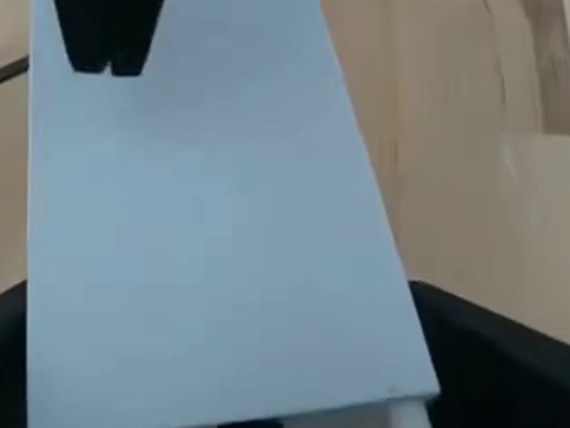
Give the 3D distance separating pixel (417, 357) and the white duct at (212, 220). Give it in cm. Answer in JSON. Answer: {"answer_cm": 3.6}
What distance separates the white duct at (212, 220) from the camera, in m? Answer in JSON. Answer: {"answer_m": 0.094}
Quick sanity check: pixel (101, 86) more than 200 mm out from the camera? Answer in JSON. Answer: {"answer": false}
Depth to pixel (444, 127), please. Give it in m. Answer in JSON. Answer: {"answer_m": 0.169}
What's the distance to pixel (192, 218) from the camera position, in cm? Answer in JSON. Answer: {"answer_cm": 9.3}
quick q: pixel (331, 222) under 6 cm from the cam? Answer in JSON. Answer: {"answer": false}
